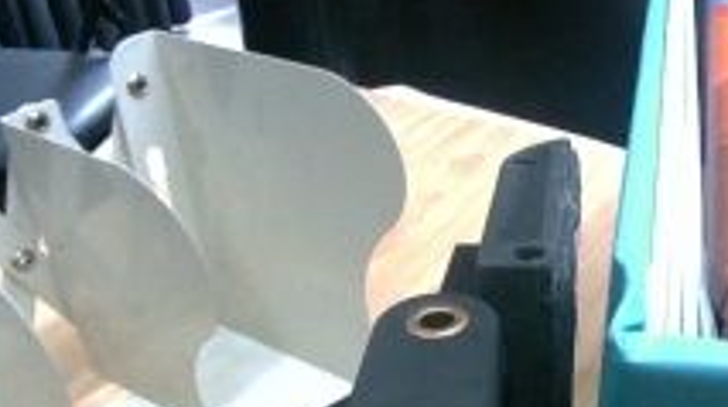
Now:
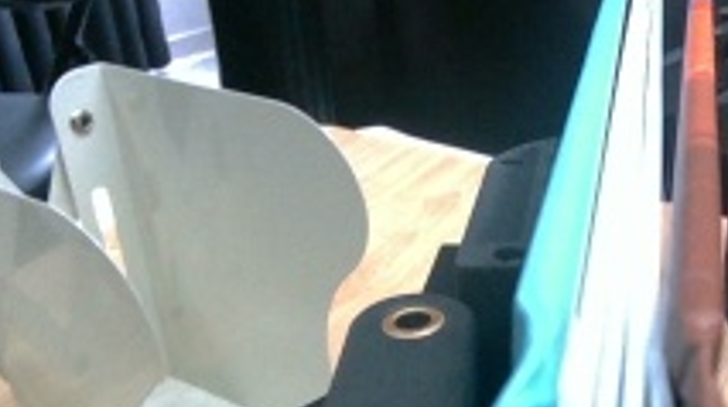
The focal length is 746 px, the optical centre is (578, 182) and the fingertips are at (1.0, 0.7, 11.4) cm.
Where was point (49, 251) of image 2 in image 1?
[112, 205]
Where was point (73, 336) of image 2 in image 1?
[132, 284]
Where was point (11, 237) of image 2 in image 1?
[78, 192]
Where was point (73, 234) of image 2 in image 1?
[135, 190]
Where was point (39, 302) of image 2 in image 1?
[102, 252]
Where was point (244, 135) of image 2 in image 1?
[285, 98]
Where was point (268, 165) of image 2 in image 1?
[308, 127]
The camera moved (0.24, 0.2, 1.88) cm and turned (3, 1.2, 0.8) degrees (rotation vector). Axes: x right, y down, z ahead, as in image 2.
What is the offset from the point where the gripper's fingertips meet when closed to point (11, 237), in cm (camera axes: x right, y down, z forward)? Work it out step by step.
Same point in image 1: (78, 192)
Lens distortion: small
Without the rotation = (78, 192) rotated by (-3, -1.2, -0.8) degrees = (54, 239)
Disparity in x = 54 − 11 = 43 px
Pixels from centre = 54 − 578 = -524 px
Depth = (focal length × move right − pixels from centre × move ahead) ÷ disparity = (746 × 0.24 − (-524) × 1.88) ÷ 43 = (179.04 − (-985.12)) ÷ 43 = 1164.16 ÷ 43 = 27.1 cm
Right of the camera ≈ -20.8 cm
Down from the camera ≈ 2.0 cm
From the fingertips = (right, down, depth) − fingertips = (-20.8, 2.0, 27.1) − (1.0, 0.7, 11.4) = (-21.8, 1.3, 15.7) cm
Between the fingers? no
